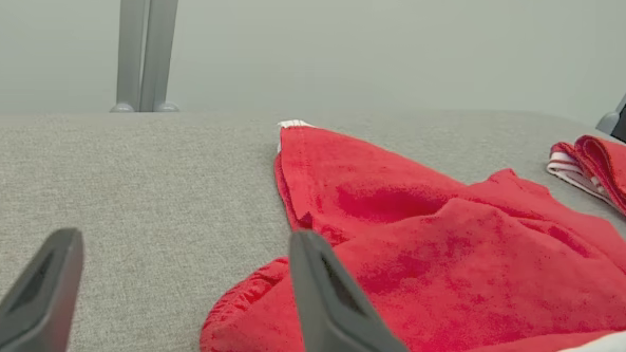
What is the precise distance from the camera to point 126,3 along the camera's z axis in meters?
0.65

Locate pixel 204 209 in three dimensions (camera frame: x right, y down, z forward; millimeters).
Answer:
(-67, 21, 318)

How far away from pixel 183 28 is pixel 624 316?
24.32 inches

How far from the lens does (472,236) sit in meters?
0.24

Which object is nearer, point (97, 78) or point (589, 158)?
point (589, 158)

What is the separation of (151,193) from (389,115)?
31.0cm

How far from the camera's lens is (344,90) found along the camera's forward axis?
2.942 ft

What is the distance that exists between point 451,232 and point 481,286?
25 mm

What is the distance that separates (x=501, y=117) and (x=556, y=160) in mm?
138

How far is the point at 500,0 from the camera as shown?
3.095 feet

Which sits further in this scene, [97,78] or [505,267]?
[97,78]

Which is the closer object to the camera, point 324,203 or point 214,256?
point 214,256

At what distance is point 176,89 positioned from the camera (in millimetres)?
751

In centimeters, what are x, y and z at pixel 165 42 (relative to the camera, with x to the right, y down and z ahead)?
(-20.2, -18.7, 70.6)

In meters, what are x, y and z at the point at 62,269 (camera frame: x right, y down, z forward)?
(-0.043, 0.016, 0.083)

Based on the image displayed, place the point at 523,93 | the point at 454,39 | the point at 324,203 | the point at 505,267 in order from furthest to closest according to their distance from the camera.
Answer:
the point at 523,93
the point at 454,39
the point at 324,203
the point at 505,267

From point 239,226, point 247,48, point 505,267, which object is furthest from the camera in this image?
point 247,48

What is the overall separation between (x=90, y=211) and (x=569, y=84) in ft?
3.46

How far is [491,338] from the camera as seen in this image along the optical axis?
225 millimetres

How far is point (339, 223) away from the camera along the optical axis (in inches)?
12.90

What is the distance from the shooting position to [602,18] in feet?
3.52

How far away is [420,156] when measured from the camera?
0.47 meters

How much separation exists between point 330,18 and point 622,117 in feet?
2.60
